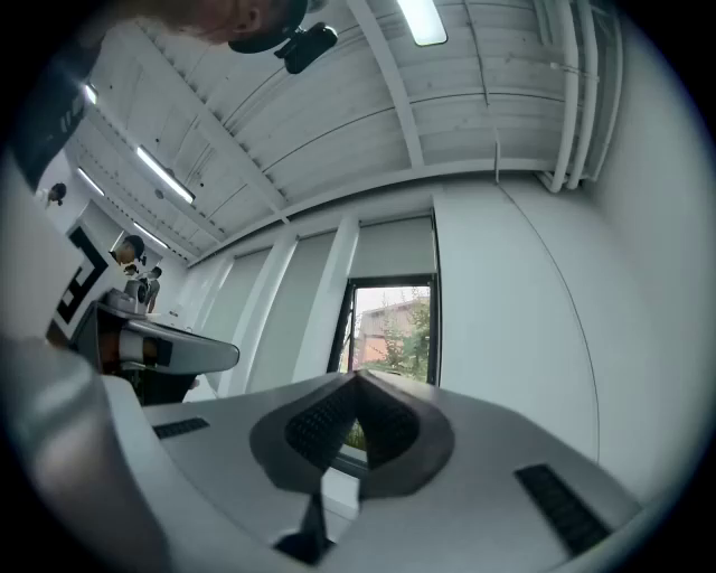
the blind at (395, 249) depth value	141 cm
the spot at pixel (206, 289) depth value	265 cm
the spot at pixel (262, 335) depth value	158 cm
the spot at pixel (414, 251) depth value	133 cm
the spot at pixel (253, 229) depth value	240 cm
